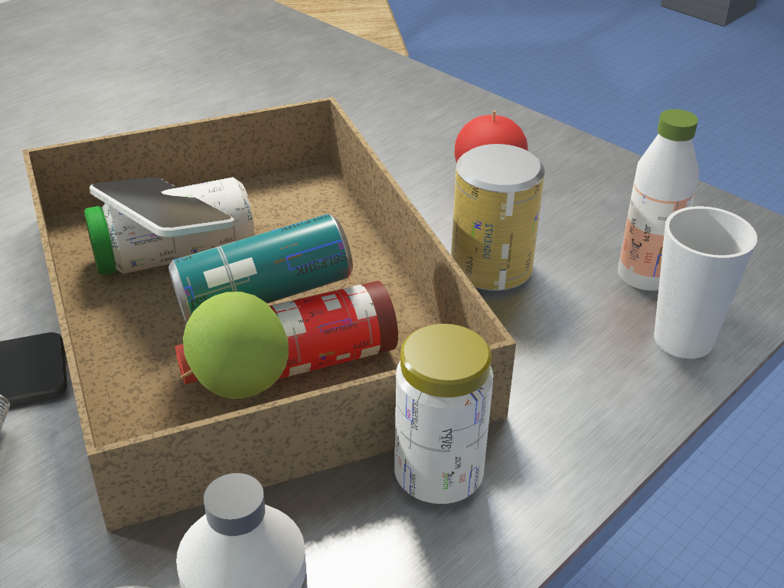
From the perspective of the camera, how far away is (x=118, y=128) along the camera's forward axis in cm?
110.6

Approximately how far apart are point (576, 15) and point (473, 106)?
2.140m

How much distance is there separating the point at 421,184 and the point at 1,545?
535 mm

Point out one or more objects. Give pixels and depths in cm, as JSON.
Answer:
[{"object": "jar", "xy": [442, 413], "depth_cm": 63.7}, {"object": "phone", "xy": [161, 207], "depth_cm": 84.2}]

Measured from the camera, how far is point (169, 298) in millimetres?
869

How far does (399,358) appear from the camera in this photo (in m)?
0.812

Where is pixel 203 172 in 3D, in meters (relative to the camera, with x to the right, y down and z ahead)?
(-0.187, -0.120, 0.999)

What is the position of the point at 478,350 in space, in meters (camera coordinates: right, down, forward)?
(0.056, 0.036, 0.648)

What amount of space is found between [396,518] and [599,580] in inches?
35.82

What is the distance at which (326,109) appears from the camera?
101.0cm

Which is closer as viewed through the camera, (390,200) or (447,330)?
(447,330)

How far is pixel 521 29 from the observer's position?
10.005 feet

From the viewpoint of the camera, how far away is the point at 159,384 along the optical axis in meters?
0.785

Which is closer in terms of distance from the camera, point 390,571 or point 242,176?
point 390,571

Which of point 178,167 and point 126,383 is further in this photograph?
point 178,167

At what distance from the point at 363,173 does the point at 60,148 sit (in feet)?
0.917

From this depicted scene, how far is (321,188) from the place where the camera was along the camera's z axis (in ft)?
3.310

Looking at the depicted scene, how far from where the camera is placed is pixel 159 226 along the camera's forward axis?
0.797 m
